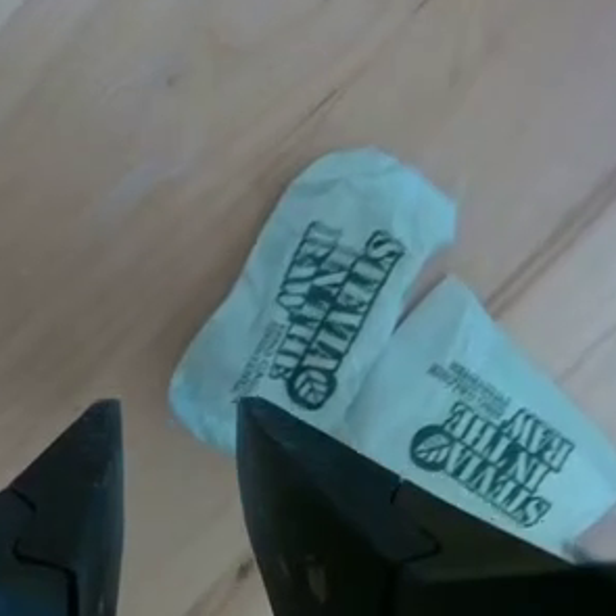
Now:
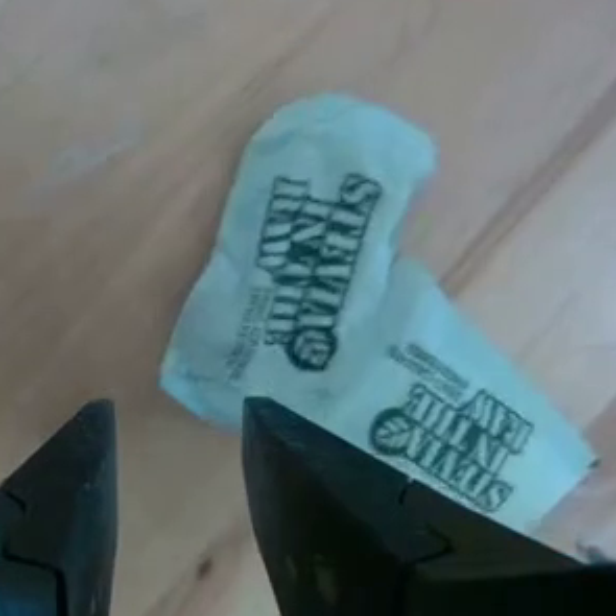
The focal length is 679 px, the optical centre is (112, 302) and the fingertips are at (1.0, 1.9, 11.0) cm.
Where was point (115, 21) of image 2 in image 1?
[179, 52]
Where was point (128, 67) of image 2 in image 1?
[186, 97]
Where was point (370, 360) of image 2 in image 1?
[411, 377]
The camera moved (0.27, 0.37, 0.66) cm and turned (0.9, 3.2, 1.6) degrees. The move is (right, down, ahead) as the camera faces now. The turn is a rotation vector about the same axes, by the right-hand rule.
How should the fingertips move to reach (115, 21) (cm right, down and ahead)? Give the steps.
In image 1: (179, 52)
Lens distortion: small
Without the rotation = (179, 52) rotated by (-0.9, -3.2, -1.6) degrees = (134, 64)
Shift in y = 64 - 21 = 43 px
Pixels from centre = 64 - 302 = -238 px
Depth = (focal length * move down - pixels from centre * move ahead) / shift = (679 * 0.37 - (-238) * 0.66) / 43 = (251.23 - (-157.08)) / 43 = 408.31 / 43 = 9.5 cm
Right of the camera = (x - centre x) * depth / focal length = (115 - 112) * 9.5 / 679 = 0.0 cm
Down from the camera = (y - centre y) * depth / focal length = (21 - 302) * 9.5 / 679 = -3.9 cm
From the fingertips = (right, down, depth) - fingertips = (0.0, -3.9, 9.5) - (1.0, 1.9, 11.0) = (-1.0, -5.8, -1.5) cm
Between the fingers? no
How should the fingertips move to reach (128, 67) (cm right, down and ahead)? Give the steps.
In image 1: (186, 97)
Lens distortion: small
Without the rotation = (186, 97) rotated by (-0.9, -3.2, -1.6) degrees = (142, 108)
Shift in y = 108 - 67 = 41 px
Pixels from centre = 108 - 302 = -194 px
Depth = (focal length * move down - pixels from centre * move ahead) / shift = (679 * 0.37 - (-194) * 0.66) / 41 = (251.23 - (-128.04)) / 41 = 379.27 / 41 = 9.3 cm
Right of the camera = (x - centre x) * depth / focal length = (128 - 112) * 9.3 / 679 = 0.2 cm
Down from the camera = (y - centre y) * depth / focal length = (67 - 302) * 9.3 / 679 = -3.2 cm
From the fingertips = (right, down, depth) - fingertips = (0.2, -3.2, 9.3) - (1.0, 1.9, 11.0) = (-0.8, -5.1, -1.7) cm
Between the fingers? no
